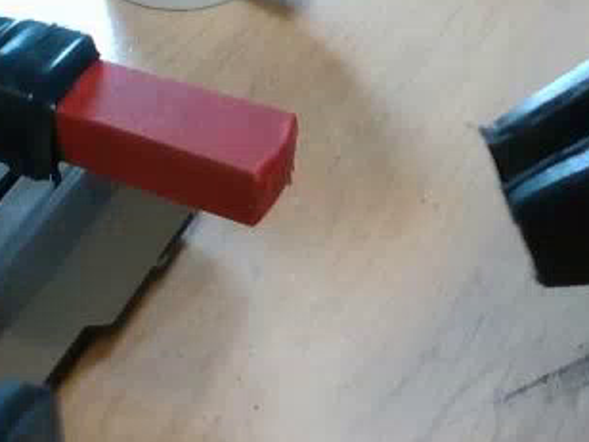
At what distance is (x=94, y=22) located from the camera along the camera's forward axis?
0.522 metres

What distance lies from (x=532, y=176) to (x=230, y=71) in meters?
0.307

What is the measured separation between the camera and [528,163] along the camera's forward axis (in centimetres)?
21.1

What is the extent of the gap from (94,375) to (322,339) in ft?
0.247

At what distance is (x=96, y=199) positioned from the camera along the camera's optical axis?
365 millimetres

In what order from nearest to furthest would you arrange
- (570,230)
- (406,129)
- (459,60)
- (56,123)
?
1. (570,230)
2. (56,123)
3. (406,129)
4. (459,60)

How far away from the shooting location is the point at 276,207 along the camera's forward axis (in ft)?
1.429

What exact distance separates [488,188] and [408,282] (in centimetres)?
5.8

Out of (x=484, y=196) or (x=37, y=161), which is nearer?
(x=37, y=161)

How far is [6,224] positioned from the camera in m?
0.351

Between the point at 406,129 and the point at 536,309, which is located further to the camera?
the point at 406,129

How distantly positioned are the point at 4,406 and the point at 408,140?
1.188 feet

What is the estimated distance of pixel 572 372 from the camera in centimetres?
37.8

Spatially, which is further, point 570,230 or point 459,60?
point 459,60

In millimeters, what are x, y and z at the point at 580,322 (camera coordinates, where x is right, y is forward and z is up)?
(98, 393, -35)

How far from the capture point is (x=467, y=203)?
0.435m

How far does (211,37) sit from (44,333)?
0.672 ft

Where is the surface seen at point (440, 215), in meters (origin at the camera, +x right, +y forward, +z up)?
(0.055, 0.431, 0.002)

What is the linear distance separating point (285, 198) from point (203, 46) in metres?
0.102

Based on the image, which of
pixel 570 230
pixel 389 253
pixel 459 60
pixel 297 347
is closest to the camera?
pixel 570 230

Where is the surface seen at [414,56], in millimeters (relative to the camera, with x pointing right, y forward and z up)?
(52, 501, 72)

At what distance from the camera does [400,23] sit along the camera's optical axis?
1.696ft

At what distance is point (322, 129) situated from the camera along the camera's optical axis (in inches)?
18.40
